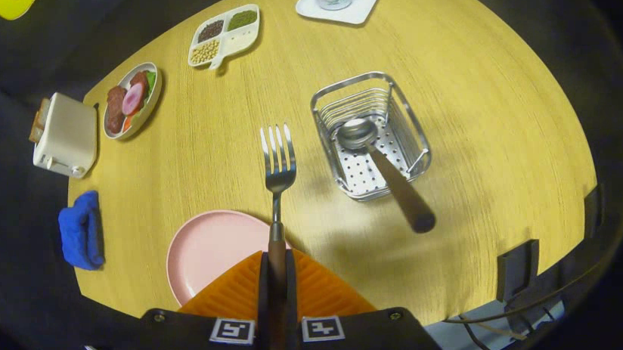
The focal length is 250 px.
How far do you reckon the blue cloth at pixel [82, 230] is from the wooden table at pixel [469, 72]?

roughly 0.736 meters

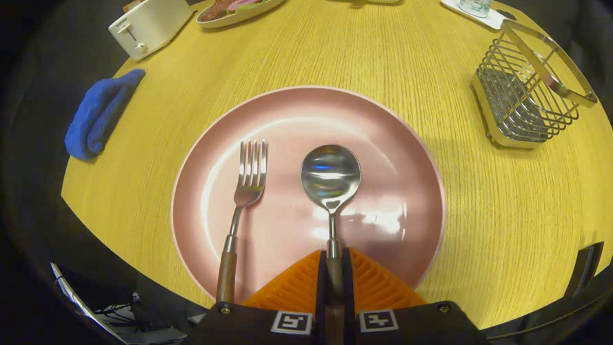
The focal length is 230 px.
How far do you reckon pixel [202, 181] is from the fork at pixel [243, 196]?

roughly 0.042 meters

